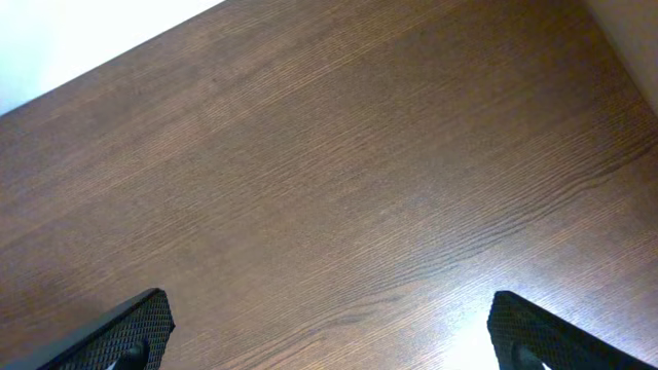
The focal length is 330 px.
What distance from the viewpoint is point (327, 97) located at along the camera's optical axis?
403 millimetres

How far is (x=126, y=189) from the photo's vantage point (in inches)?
15.61

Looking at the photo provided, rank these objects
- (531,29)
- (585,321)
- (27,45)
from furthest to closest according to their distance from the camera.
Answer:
1. (531,29)
2. (585,321)
3. (27,45)

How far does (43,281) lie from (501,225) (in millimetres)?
539

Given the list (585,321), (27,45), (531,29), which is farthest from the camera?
(531,29)

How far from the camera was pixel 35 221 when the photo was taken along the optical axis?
0.395 metres

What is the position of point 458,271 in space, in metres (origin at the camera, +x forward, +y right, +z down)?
(0.381, 0.151, 0.101)

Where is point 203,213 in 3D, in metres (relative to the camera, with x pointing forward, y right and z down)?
(0.392, -0.145, 0.035)

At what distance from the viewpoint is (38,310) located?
0.385 meters

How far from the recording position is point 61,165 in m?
0.401

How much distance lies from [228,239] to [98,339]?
0.330m

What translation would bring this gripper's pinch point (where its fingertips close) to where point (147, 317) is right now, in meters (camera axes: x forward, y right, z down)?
(-0.010, -0.045, -0.001)

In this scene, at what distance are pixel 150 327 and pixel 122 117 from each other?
0.397 metres

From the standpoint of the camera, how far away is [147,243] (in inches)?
15.36

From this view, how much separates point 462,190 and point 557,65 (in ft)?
0.644

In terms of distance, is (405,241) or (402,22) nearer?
(405,241)

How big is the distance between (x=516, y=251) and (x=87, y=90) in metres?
0.550

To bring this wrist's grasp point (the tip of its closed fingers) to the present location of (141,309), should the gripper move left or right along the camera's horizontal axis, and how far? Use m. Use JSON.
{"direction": "left", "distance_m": 0.045}

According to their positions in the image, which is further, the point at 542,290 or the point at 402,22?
the point at 402,22

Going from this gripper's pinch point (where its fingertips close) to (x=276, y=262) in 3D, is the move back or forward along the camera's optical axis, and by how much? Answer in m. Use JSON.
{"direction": "forward", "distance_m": 0.291}

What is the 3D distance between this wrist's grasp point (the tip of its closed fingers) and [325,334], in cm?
31.3

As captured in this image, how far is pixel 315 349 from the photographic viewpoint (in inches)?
14.78

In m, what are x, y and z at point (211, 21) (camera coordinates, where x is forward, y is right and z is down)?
(0.415, -0.143, -0.204)

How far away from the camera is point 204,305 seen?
382 millimetres

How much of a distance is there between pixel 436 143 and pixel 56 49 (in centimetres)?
43.7

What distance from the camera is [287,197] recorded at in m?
0.392
